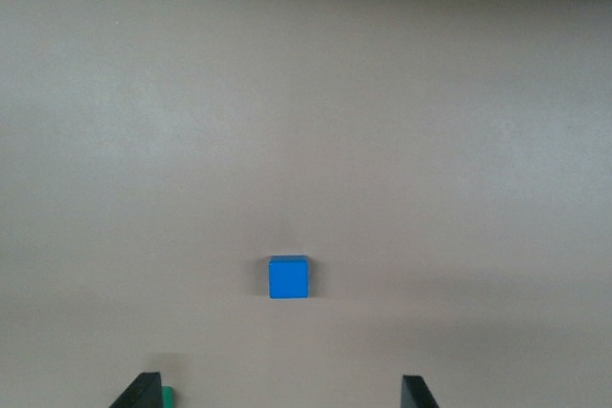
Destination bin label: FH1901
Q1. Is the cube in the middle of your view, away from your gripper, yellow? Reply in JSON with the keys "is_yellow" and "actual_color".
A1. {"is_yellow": false, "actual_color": "blue"}

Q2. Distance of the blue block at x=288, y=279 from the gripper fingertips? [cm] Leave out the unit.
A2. 37.3

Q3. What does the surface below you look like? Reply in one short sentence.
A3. It is a plain, smooth, greyish-beige surface.

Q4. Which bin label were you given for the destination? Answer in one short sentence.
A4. The destination bin label is FH1901.

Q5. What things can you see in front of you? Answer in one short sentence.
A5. I can see a blue block, part of a green object, and the two dark tips of my gripper.

